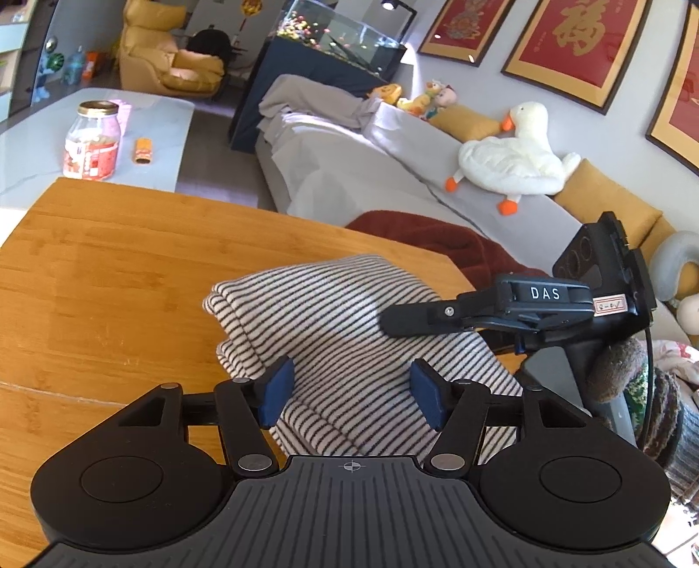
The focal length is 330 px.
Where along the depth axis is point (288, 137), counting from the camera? 1.36 metres
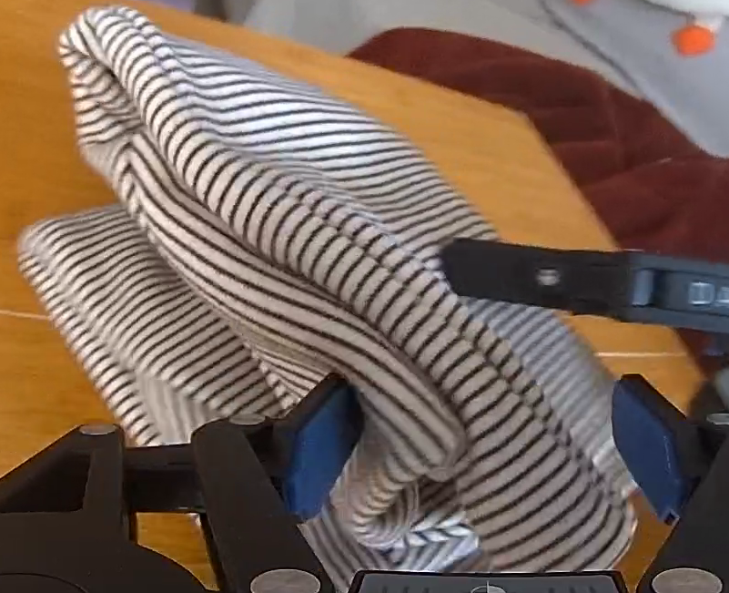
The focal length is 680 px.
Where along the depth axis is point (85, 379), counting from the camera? 0.21 metres
